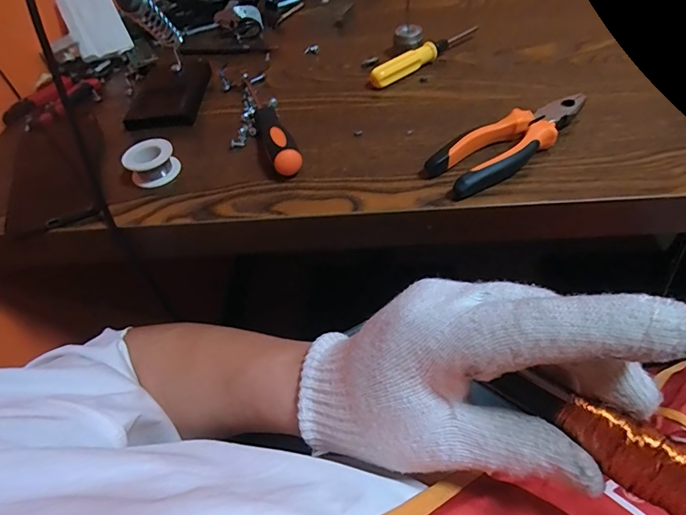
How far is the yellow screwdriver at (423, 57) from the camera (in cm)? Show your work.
Opposite edges: (369, 82), (478, 26)
Actual size across the line of sight ≈ 13.2 cm
Size in the image = √((478 − 369)² + (82 − 26)²) = 123 px
Focal length ≈ 420 px
Depth = focal length × actual size ÷ size in the image = 420 × 13.2 ÷ 123 = 45.1 cm
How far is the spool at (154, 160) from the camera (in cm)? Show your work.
Opposite edges: (124, 168), (172, 145)
Actual size across the line of sight ≈ 4.9 cm
Size in the image = √((172 − 124)² + (168 − 145)²) = 53 px
Depth = focal length × actual size ÷ size in the image = 420 × 4.9 ÷ 53 = 38.8 cm
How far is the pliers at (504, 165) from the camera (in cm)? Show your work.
Opposite edges: (424, 177), (586, 99)
Actual size across the line of sight ≈ 14.6 cm
Size in the image = √((586 − 424)² + (177 − 99)²) = 180 px
Depth = focal length × actual size ÷ size in the image = 420 × 14.6 ÷ 180 = 34.1 cm
